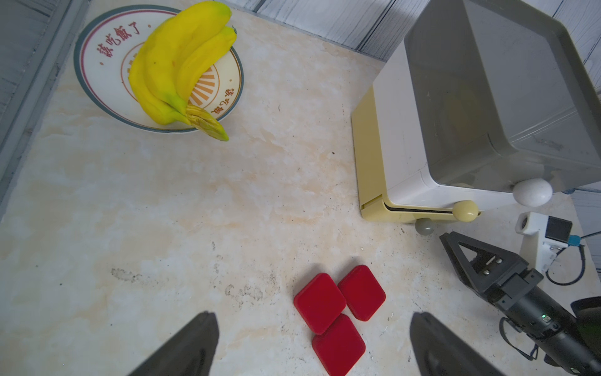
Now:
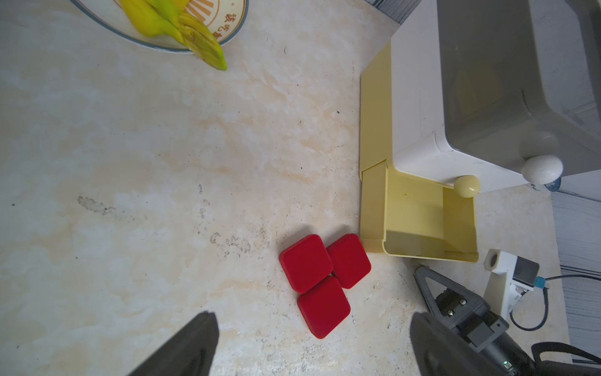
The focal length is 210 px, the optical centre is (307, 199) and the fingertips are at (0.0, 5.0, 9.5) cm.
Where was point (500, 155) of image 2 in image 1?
[488, 183]
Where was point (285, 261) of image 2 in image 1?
[299, 303]
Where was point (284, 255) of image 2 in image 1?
[298, 297]
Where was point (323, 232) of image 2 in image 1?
[331, 269]
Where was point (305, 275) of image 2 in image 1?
[319, 315]
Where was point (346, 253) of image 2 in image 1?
[357, 286]
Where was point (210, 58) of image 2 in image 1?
[214, 134]
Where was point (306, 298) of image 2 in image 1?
[320, 339]
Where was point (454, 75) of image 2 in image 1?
[429, 119]
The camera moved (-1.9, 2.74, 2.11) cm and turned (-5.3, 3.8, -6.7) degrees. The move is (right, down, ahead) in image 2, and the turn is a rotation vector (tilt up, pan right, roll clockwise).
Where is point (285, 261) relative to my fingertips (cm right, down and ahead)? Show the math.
In image 1: (299, 303)
Lens distortion: small, but non-square pixels can throw off triangulation
Estimated depth: about 25.6 cm
Right of the camera: about -2.7 cm
Down from the camera: about 7.1 cm
From the fingertips = (right, down, depth) - fingertips = (-2.7, 7.1, 25.6) - (0.0, 5.0, 9.5) = (-2.7, 2.1, 16.1) cm
Between the fingers? no
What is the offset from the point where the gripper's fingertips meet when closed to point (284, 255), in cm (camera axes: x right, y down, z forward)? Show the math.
In image 1: (298, 297)
Lens distortion: small, but non-square pixels can throw off triangulation
Estimated depth: about 25.8 cm
Right of the camera: about -2.8 cm
Down from the camera: about 6.5 cm
From the fingertips = (right, down, depth) - fingertips = (-2.8, 6.5, 25.8) - (0.0, 5.0, 9.5) = (-2.8, 1.5, 16.3) cm
Between the fingers? no
